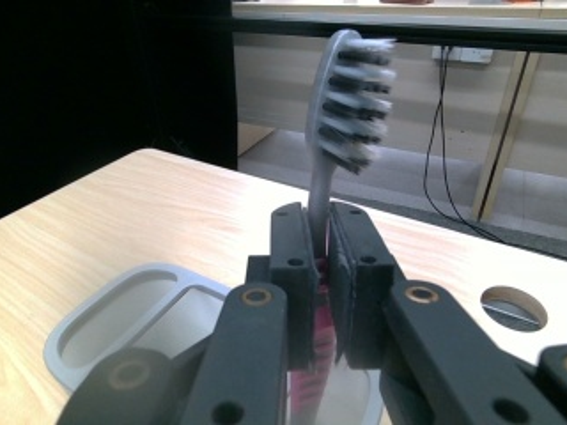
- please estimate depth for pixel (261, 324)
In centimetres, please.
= 6.3
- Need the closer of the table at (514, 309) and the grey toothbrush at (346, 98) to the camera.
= grey toothbrush
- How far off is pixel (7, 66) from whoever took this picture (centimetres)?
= 91.0
